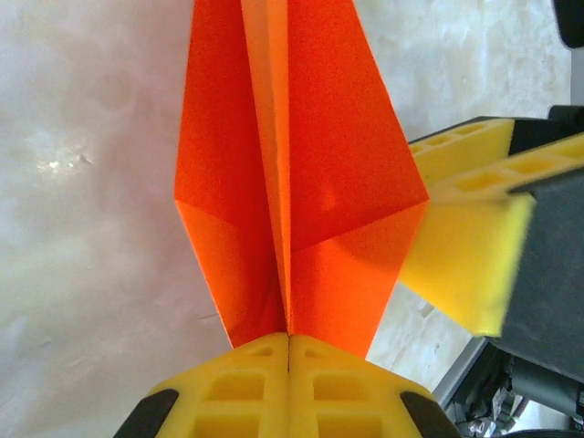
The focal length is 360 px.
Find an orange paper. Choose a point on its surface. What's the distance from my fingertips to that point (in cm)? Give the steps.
Where the fingertips would meet: at (289, 353), depth ≈ 9.4 cm
Orange paper: at (303, 198), depth ≈ 8.4 cm
Forward = object depth - fingertip depth = 8.4 - 9.4 = -1.0 cm
Right of the fingertips ≈ 0.3 cm
Down from the fingertips ≈ -4.0 cm
Straight-line distance = √(forward² + right² + down²) = √((-1.0)² + 0.3² + (-4.0)²) = 4.1 cm
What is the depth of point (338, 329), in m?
0.097
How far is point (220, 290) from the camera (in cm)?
9.5
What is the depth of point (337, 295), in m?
0.092
